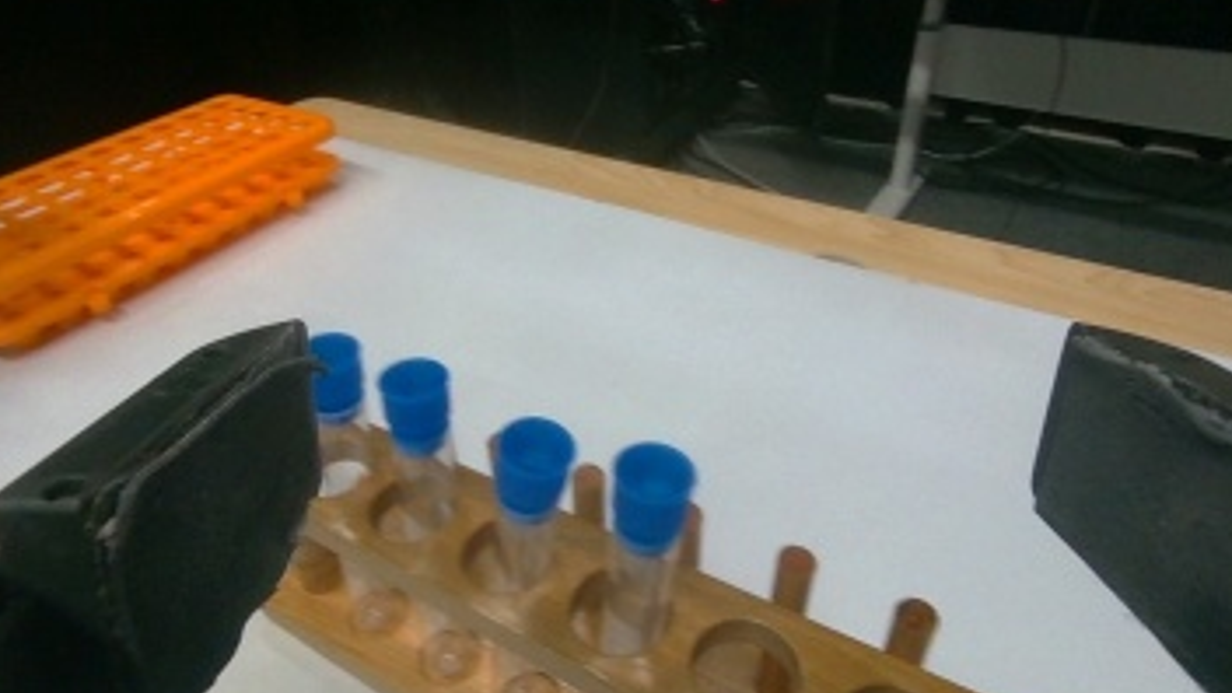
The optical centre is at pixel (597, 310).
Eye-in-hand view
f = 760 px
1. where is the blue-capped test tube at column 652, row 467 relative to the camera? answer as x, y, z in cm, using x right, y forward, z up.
(1.1, 15.3, -3.2)
